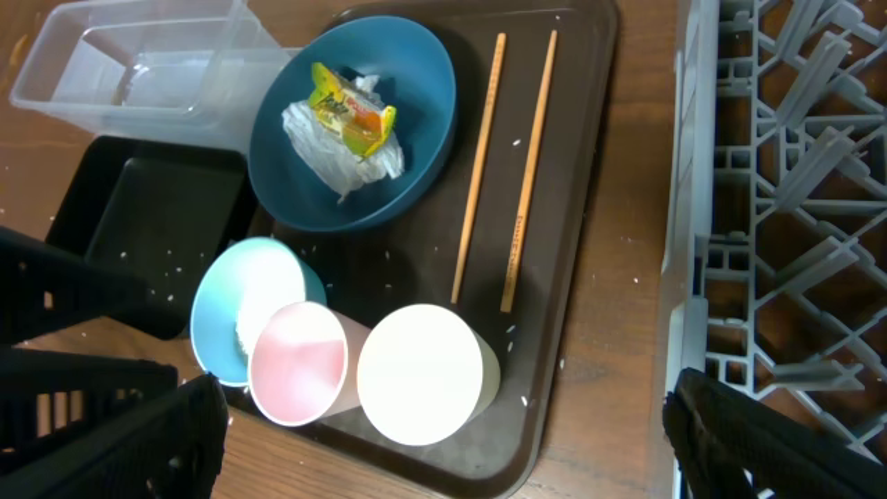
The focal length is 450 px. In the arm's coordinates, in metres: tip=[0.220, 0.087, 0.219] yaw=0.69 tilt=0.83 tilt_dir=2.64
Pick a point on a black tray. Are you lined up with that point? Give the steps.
Black tray: at (476, 465)
Going straight down, the gripper lands at: (570, 403)
Gap right in the picture ≈ -0.066 m
Gap up in the picture ≈ -0.040 m
Picture right, in the arm's axes = (cos(yaw), sin(yaw)) = (cos(0.69), sin(0.69)) = (0.771, 0.637)
Picture up, in the arm's axes = (-sin(yaw), cos(yaw)) = (-0.637, 0.771)
Move = gap right * picture right + gap up * picture up = -0.066 * (0.771, 0.637) + (-0.040) * (-0.637, 0.771) = (-0.025, -0.073) m
Goal = tip + move = (0.220, 0.087) + (-0.025, -0.073) = (0.195, 0.014) m
Distance to move = sqrt((-0.025)^2 + (-0.073)^2) = 0.077 m
Lined up (within 0.02 m)? 0.077 >= 0.02, so no
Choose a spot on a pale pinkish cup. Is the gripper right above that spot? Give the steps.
Pale pinkish cup: at (309, 345)
Going straight down, the gripper lands at: (570, 403)
Gap right in the picture ≈ -0.153 m
Gap up in the picture ≈ 0.035 m
Picture right, in the arm's axes = (cos(yaw), sin(yaw)) = (cos(0.69), sin(0.69)) = (0.771, 0.637)
Picture up, in the arm's axes = (-sin(yaw), cos(yaw)) = (-0.637, 0.771)
Move = gap right * picture right + gap up * picture up = -0.153 * (0.771, 0.637) + 0.035 * (-0.637, 0.771) = (-0.140, -0.070) m
Goal = tip + move = (0.220, 0.087) + (-0.140, -0.070) = (0.080, 0.017) m
Distance to move = sqrt((-0.140)^2 + (-0.070)^2) = 0.157 m
Lined up (within 0.02 m)? 0.157 >= 0.02, so no
